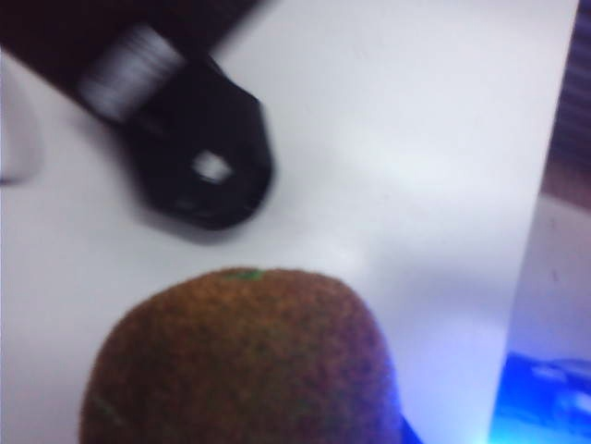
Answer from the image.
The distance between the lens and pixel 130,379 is 6.4 cm.
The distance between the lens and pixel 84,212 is 20.8 cm.
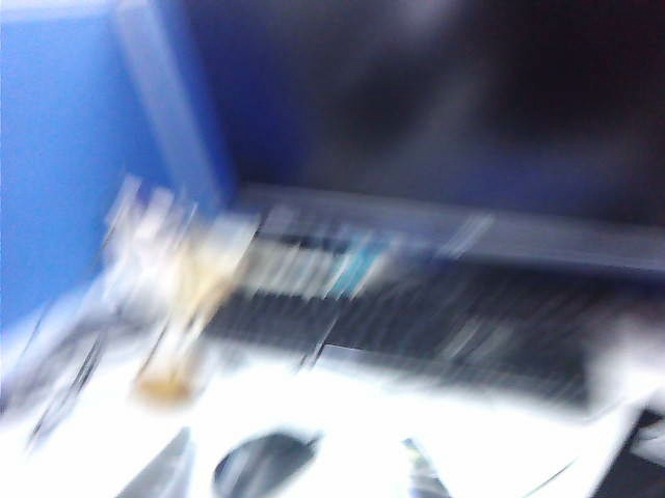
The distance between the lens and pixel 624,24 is 32.5 cm.
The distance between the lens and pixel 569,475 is 36.9 cm.
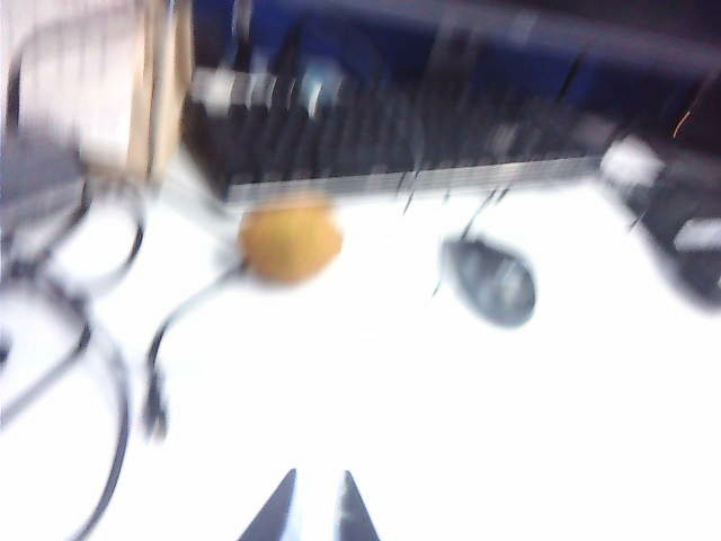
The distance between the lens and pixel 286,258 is 30.9 cm.
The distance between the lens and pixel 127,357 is 26.3 cm.
